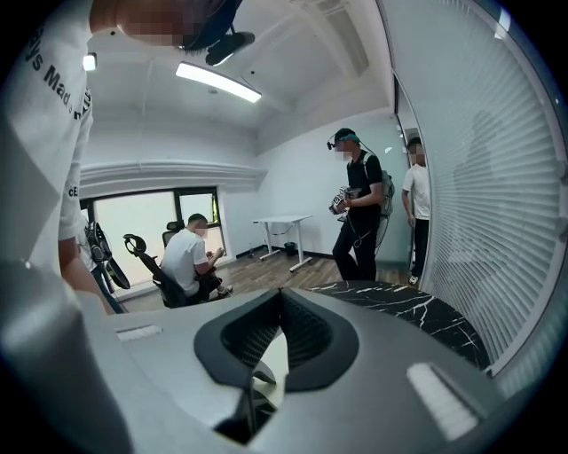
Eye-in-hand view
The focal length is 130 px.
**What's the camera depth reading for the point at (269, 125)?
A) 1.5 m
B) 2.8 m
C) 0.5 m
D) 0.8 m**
B) 2.8 m

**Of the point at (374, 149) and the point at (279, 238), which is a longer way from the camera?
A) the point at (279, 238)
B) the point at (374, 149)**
A) the point at (279, 238)

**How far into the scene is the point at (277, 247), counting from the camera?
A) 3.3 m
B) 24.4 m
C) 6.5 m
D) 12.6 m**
A) 3.3 m

